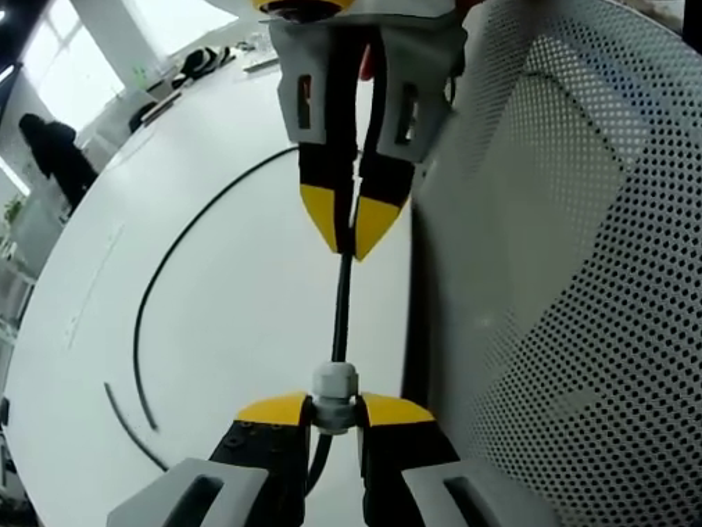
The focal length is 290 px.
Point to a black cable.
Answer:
[340, 307]

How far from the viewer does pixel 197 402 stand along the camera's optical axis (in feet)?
0.77

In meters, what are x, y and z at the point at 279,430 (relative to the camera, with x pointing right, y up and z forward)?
(-0.021, -0.051, 0.077)

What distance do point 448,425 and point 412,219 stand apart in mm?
204

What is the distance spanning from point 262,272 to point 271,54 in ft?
2.94

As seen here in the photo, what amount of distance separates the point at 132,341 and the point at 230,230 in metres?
0.20

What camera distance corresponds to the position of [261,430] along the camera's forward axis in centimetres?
7.6

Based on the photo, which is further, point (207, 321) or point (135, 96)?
point (135, 96)

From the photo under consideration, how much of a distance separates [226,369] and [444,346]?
0.20 m

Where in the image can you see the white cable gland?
[335,391]

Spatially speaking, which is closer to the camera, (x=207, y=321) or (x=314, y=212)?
(x=314, y=212)

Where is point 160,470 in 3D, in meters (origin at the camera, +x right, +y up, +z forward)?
(-0.193, -0.217, 0.198)

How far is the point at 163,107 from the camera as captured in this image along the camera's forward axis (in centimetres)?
95.9

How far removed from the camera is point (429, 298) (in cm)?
25.4

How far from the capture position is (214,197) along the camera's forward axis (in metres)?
0.41

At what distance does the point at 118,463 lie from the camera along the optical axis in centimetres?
20.5

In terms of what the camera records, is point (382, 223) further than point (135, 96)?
No

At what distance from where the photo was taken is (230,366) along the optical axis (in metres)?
0.25

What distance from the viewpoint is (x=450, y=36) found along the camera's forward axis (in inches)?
3.00
